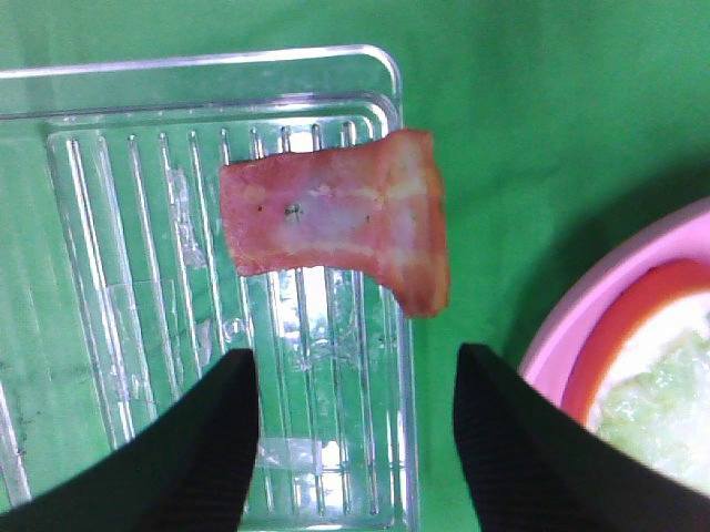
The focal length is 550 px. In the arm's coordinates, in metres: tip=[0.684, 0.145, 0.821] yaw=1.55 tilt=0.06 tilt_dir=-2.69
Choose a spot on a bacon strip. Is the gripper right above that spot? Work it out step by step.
Bacon strip: at (358, 207)
Going straight down, the gripper lands at: (355, 267)
Error right in the picture ≈ 0.001 m
Error up in the picture ≈ 0.020 m
Picture right, in the arm's axes = (cos(yaw), sin(yaw)) = (cos(1.55), sin(1.55)) = (0.021, 1.000)
Picture up, in the arm's axes = (-sin(yaw), cos(yaw)) = (-1.000, 0.021)
Move = error right × picture right + error up × picture up = 0.001 × (0.021, 1.000) + 0.020 × (-1.000, 0.021) = (-0.020, 0.001) m
Target = tip + move = (0.684, 0.145) + (-0.020, 0.001) = (0.664, 0.146) m
Length of the move = √((-0.020)² + 0.001²) = 0.02002 m
Lined up (within 0.02 m)? 0.02002 ≥ 0.02, so no
